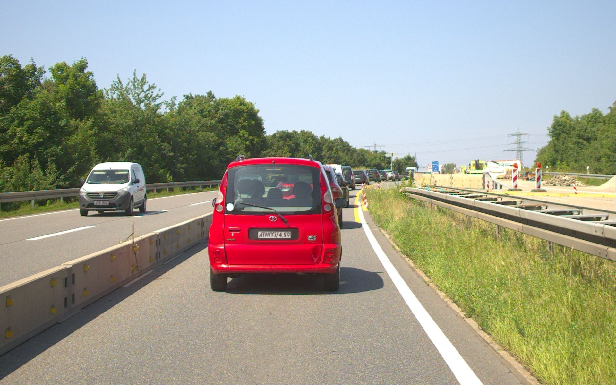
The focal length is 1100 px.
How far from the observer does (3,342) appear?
856 cm

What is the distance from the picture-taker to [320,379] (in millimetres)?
8081

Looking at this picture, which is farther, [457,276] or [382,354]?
[457,276]

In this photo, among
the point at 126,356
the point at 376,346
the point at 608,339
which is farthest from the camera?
the point at 376,346

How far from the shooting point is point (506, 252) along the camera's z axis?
14.5 metres

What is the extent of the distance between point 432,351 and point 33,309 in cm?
343

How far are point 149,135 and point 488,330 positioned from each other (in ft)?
209

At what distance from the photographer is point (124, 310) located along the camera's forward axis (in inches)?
468

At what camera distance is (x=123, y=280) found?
13.2 meters

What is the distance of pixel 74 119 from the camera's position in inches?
2162

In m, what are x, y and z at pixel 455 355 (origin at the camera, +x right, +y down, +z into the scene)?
(1.23, 1.36, 9.03)

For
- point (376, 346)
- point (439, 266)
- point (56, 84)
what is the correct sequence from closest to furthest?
point (376, 346)
point (439, 266)
point (56, 84)

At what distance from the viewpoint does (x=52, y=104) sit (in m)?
54.1

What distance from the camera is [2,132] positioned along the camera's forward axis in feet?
172

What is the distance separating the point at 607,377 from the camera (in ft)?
21.4

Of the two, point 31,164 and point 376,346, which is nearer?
point 376,346

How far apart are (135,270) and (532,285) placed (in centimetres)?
560

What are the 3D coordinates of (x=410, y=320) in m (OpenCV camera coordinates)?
(1.05, 1.32, 11.08)

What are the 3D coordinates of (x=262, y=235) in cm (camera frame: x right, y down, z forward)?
(-51, 55, 1306)

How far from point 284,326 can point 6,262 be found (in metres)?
8.22

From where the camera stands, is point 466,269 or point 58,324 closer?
point 58,324

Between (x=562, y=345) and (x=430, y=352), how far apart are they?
167 centimetres

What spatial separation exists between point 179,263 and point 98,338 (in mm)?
7689
